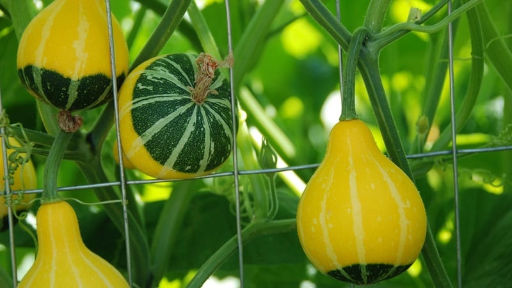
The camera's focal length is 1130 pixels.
The actual length of the hanging gourd at (360,205) is close to 11.9 centimetres.
From the image, the width of the hanging gourd at (360,205) is estimated at 5.9 centimetres.
To fit around the ornamental gourd at (176,116), the fingers should spread 6.5 centimetres.
